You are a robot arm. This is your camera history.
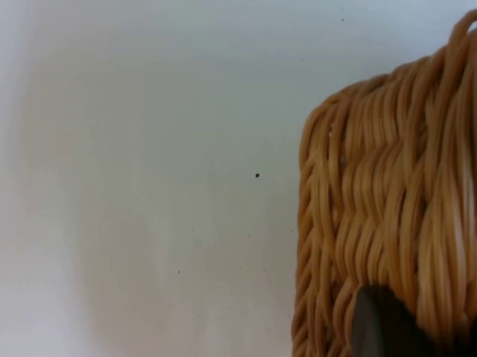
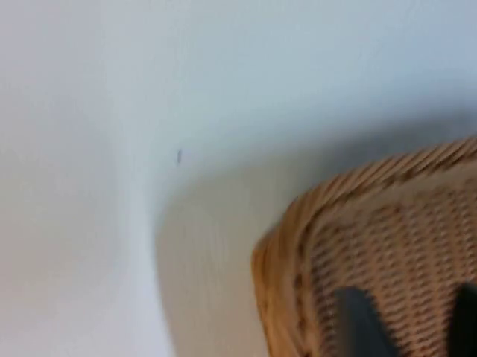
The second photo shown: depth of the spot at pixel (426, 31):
0.34 meters
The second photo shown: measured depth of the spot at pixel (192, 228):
0.25 meters
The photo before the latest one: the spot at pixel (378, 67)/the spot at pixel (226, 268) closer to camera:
the spot at pixel (226, 268)
